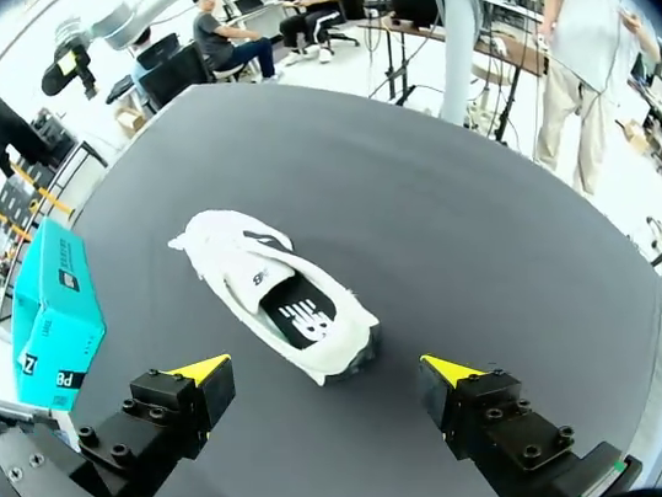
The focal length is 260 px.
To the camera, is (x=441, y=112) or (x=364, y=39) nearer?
(x=441, y=112)

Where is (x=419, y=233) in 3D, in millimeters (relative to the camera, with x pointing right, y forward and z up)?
(111, 312, 20)

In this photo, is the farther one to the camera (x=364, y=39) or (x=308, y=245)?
(x=364, y=39)

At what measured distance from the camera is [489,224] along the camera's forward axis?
29.9 centimetres

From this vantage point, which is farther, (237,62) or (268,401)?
(237,62)

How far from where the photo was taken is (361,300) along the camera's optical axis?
28.6 centimetres

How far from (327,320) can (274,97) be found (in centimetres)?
54.1

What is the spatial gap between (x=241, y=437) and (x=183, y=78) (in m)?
1.913

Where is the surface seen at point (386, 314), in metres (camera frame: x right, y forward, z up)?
(0.061, 0.275, -0.072)

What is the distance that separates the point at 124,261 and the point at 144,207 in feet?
0.430

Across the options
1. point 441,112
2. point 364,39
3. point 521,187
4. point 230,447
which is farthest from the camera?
point 364,39

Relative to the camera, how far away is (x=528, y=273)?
0.258 m

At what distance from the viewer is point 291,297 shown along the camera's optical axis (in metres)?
0.262

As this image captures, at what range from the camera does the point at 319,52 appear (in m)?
2.273

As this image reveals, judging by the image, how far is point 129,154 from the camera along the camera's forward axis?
63.4 centimetres

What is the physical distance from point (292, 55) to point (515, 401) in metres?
3.523

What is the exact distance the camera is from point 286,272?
23.0 centimetres

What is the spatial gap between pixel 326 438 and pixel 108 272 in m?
0.525

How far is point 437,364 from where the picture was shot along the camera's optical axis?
92 millimetres

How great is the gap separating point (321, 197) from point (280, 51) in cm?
361.9

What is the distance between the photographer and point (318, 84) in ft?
6.575

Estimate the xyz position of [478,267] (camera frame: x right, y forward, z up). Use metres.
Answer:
(0.178, 0.277, -0.021)

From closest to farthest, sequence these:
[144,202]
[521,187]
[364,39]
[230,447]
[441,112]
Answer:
[230,447]
[521,187]
[144,202]
[441,112]
[364,39]
